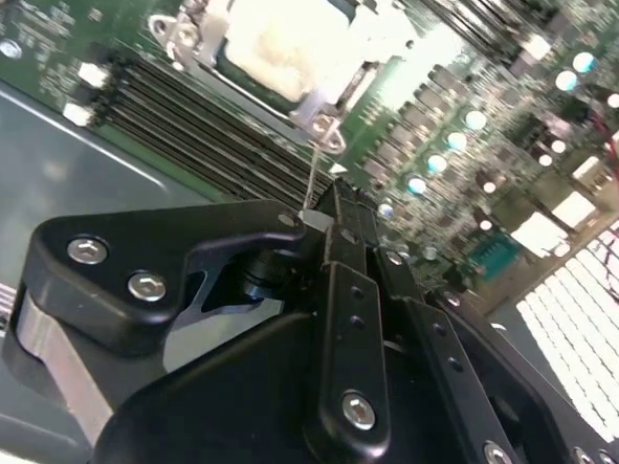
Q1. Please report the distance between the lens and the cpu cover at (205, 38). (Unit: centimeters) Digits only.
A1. 17.6

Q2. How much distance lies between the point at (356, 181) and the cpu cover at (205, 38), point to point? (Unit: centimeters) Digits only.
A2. 9.7

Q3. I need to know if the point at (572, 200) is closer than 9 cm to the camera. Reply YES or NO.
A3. NO

